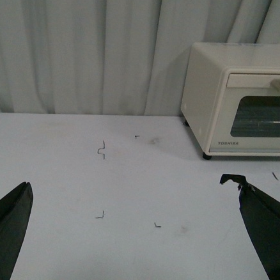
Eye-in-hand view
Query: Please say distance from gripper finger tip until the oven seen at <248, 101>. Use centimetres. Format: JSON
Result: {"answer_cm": 43.2}
